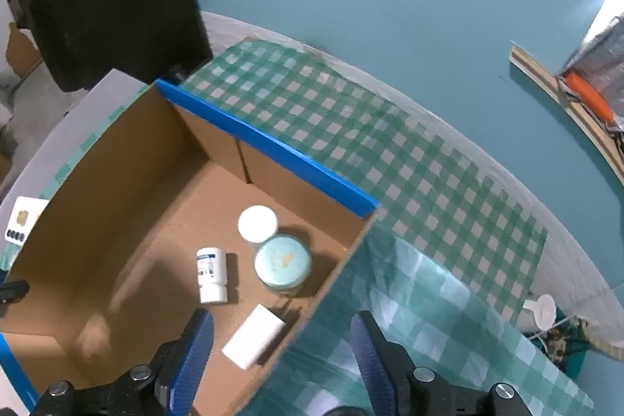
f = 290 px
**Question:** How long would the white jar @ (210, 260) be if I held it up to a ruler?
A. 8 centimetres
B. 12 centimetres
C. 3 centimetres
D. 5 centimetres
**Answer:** D

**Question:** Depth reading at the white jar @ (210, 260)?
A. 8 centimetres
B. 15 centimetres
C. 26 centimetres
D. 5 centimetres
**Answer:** C

